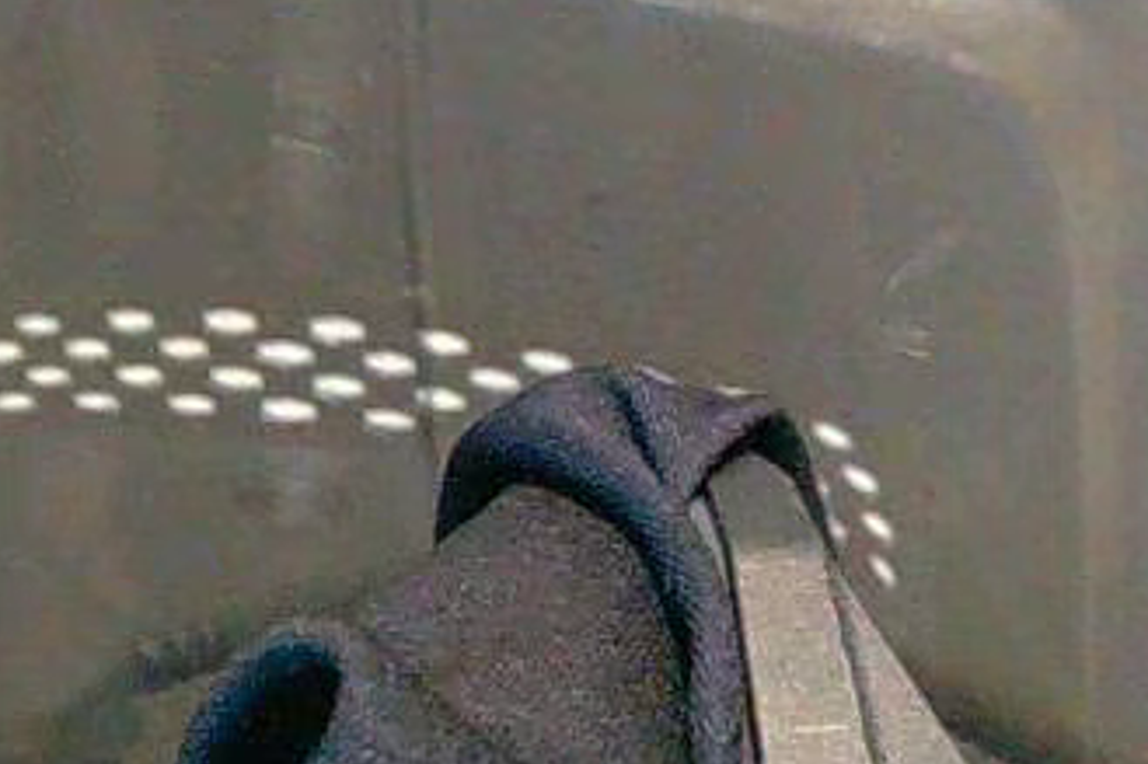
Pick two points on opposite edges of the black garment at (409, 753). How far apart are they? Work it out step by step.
Actual size ≈ 2.9 cm
Opposite edges: (183, 753), (741, 753)
Size in pixels = 741 − 183 = 558 px
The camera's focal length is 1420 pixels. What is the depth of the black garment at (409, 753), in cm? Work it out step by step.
Distance = focal length × actual size ÷ size in pixels = 1420 × 2.9 ÷ 558 = 7.4 cm
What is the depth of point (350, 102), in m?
0.333
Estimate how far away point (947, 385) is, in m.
0.298
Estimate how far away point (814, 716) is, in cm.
7.5
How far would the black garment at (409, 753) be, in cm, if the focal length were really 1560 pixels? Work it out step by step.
Distance = focal length × actual size ÷ size in pixels = 1560 × 2.9 ÷ 558 = 8.1 cm
